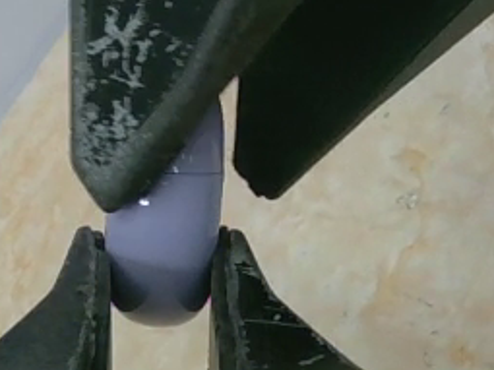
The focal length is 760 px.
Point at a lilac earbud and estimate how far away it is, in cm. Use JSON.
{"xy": [163, 237], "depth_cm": 12.4}
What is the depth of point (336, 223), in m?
0.412
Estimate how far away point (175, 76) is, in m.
0.108
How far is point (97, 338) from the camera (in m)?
0.095
